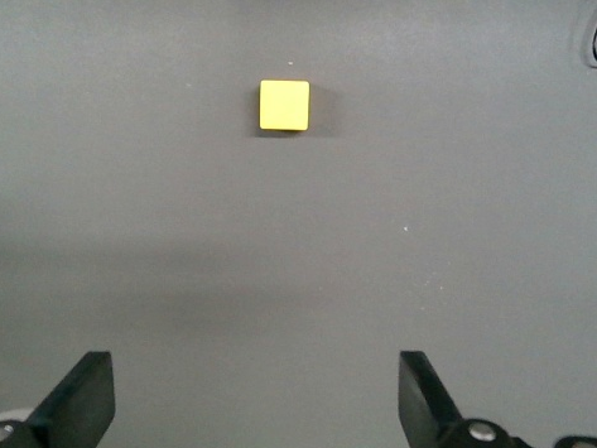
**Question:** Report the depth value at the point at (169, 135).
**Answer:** 561mm.

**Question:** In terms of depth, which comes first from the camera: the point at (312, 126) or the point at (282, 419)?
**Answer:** The point at (312, 126).

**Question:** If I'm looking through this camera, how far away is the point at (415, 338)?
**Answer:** 618mm.

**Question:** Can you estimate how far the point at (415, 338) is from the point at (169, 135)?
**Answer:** 388mm.

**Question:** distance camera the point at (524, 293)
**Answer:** 601mm.

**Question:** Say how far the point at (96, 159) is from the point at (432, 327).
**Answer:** 455mm.

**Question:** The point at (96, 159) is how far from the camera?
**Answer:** 569mm.

